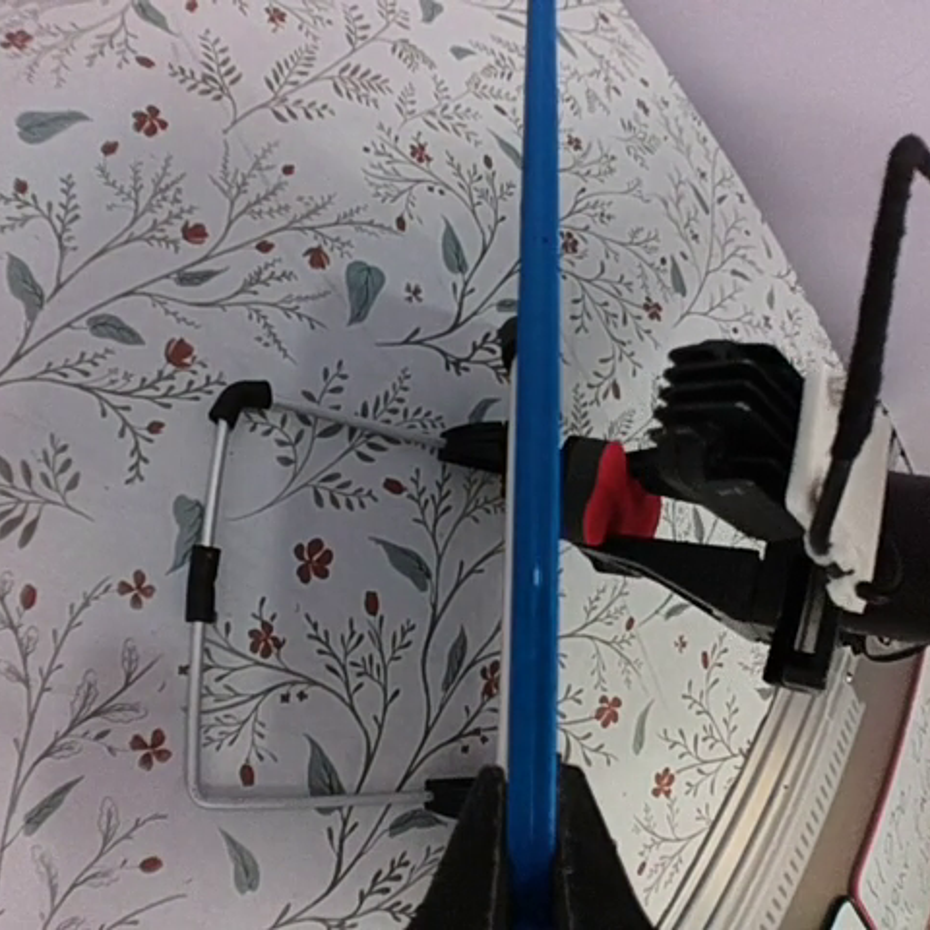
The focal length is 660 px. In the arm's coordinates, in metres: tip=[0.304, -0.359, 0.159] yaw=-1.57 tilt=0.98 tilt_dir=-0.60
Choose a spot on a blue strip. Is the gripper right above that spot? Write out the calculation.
Blue strip: at (535, 524)
Where the gripper would land: (245, 707)
Gap right in the picture ≈ -0.017 m, after correcting for the viewing angle (in raw pixels, the point is right of the landing spot)
Gap up in the picture ≈ 0.037 m
Picture right, in the arm's axes = (cos(yaw), sin(yaw)) = (cos(-1.57), sin(-1.57)) = (0.001, -1.000)
Picture up, in the arm's axes = (-sin(yaw), cos(yaw)) = (1.000, 0.001)
Move = gap right × picture right + gap up × picture up = -0.017 × (0.001, -1.000) + 0.037 × (1.000, 0.001) = (0.037, 0.017) m
Target = tip + move = (0.304, -0.359) + (0.037, 0.017) = (0.341, -0.342) m
Length of the move = √(0.037² + 0.017²) = 0.041 m
Lined up (within 0.02 m)? 0.041 ≥ 0.02, so no
